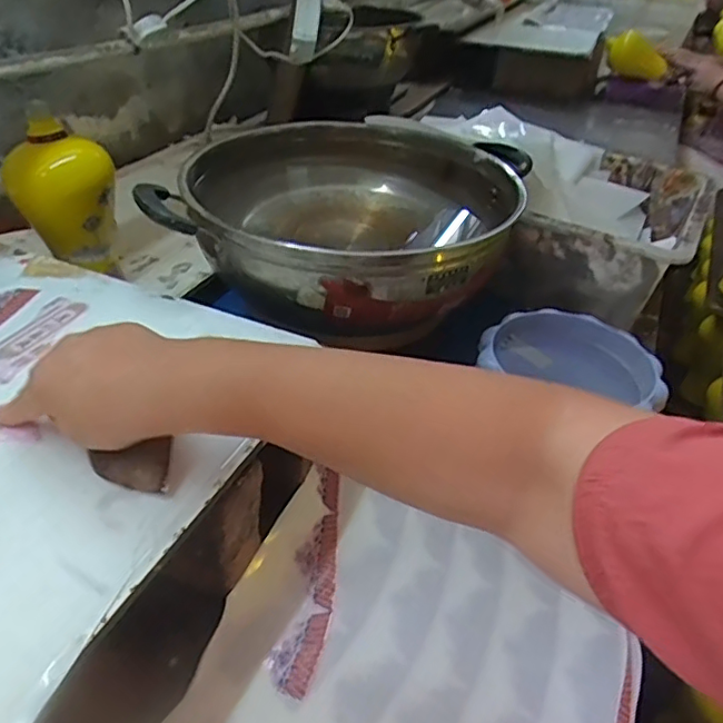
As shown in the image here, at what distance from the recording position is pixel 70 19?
90.6 cm

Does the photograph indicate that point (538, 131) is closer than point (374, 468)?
No

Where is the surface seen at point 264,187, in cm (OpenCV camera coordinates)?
(-11.1, -19.8, 71.0)

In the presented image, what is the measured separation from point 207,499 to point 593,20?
190.9 cm

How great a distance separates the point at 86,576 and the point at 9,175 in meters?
0.453

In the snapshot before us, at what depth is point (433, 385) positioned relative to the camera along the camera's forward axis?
0.326 meters

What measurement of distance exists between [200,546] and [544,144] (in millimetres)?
761

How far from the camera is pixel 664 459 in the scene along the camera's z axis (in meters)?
0.257

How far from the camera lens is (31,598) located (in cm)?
32.4

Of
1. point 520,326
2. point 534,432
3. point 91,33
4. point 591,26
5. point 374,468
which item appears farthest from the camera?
point 591,26

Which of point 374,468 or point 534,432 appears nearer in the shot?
point 534,432

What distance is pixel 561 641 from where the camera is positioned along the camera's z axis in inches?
18.24

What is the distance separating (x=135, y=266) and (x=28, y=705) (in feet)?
1.909

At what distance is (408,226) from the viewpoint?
672 mm

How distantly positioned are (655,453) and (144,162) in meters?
1.112

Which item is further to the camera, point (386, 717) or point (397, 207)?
point (397, 207)

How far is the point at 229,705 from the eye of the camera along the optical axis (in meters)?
0.410

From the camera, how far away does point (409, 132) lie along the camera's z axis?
0.721 m

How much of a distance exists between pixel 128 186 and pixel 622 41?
4.224 ft

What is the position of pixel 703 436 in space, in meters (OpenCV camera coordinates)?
(0.145, 0.032, 0.264)

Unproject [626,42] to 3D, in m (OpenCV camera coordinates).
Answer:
(0.681, -0.818, 1.602)

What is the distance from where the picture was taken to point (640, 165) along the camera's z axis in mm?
915

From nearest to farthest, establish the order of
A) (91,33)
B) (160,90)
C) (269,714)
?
(269,714)
(91,33)
(160,90)
